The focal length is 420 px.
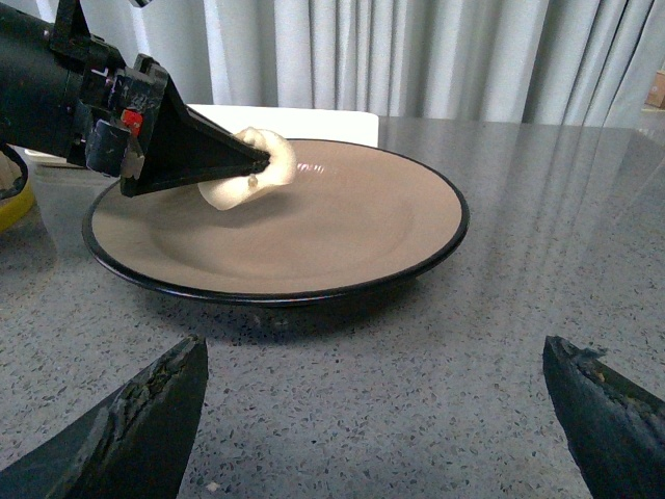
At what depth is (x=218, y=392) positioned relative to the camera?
0.182 meters

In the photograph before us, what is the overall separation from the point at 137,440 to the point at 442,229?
184 mm

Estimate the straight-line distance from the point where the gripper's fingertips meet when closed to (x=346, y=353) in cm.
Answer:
10.7

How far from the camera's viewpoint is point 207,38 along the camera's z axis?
656 millimetres

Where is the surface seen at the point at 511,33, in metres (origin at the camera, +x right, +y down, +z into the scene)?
(0.263, -0.324, 0.602)

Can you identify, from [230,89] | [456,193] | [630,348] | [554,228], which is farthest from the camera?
[230,89]

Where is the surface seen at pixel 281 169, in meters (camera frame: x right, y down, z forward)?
(-0.032, -0.053, 0.258)

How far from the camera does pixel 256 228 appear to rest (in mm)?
282

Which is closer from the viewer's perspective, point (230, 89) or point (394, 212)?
point (394, 212)

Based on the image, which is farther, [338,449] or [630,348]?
[630,348]

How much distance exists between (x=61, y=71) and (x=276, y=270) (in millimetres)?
141

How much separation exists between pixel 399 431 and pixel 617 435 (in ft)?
0.332

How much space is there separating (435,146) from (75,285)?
43.6 cm

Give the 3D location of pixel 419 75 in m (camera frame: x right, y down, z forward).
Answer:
(0.140, -0.290, 0.665)

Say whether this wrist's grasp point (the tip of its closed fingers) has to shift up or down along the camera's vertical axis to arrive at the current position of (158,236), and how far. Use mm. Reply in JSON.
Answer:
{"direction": "up", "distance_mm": 33}

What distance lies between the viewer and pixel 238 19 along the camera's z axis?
24.63 inches

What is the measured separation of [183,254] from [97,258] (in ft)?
0.195

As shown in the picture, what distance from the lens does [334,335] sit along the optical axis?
215 millimetres

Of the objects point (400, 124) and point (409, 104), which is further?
point (409, 104)

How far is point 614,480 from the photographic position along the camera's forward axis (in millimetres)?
78

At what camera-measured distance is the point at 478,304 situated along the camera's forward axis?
0.242m

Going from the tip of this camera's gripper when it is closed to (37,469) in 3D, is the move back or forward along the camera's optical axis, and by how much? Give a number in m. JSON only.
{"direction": "back", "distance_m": 0.041}

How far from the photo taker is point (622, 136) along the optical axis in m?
0.585

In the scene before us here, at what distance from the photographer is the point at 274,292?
0.544 feet

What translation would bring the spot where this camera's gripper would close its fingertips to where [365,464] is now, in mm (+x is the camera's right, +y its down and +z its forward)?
(4, 56, 54)

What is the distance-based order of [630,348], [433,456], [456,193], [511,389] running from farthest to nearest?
[456,193], [630,348], [511,389], [433,456]

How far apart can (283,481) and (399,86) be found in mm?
628
